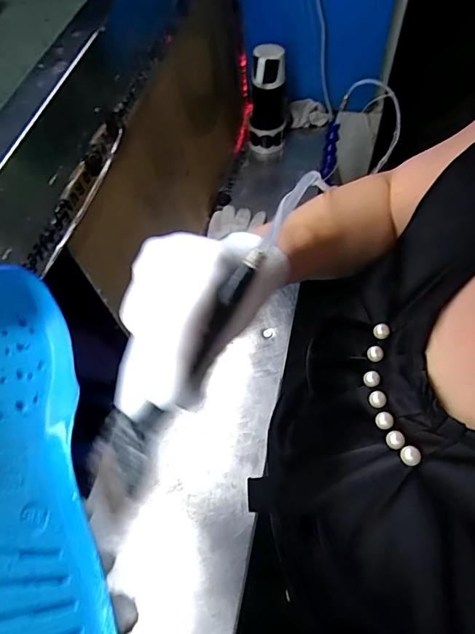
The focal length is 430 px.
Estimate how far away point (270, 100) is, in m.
0.866
